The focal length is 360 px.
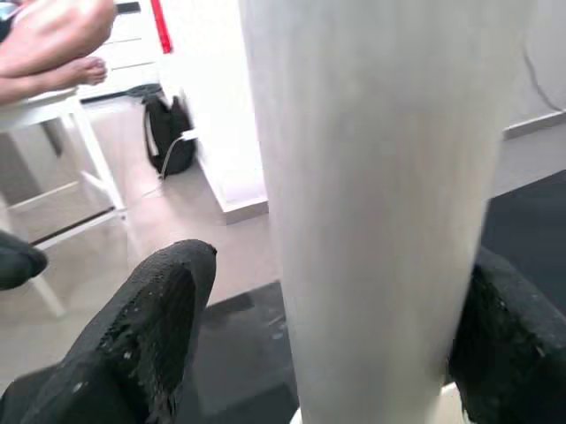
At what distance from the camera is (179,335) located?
0.07 metres

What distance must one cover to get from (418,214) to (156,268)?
0.05 meters

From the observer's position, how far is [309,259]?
0.06 meters

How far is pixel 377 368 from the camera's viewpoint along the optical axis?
0.07 m

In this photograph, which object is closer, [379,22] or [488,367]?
[379,22]

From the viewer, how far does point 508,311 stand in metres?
0.06

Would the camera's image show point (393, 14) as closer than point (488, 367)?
Yes

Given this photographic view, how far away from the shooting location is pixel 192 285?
8.0 centimetres

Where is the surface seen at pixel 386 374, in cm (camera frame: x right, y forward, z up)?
(1.9, 6.8, -3.1)

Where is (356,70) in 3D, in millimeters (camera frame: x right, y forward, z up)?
(9, 46, 18)

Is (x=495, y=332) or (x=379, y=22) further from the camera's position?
(x=495, y=332)

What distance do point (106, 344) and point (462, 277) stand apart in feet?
0.20

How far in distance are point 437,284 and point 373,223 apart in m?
0.02

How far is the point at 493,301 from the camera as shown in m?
0.06

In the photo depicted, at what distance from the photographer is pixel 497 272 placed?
0.07 metres

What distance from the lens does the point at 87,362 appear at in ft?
0.19

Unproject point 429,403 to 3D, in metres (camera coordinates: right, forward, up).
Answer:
(0.031, 0.077, -0.041)

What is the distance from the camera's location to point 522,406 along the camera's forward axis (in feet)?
0.20

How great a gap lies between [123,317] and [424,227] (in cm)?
5.2

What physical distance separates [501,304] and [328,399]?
0.128 ft

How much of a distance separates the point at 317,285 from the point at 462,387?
39 mm
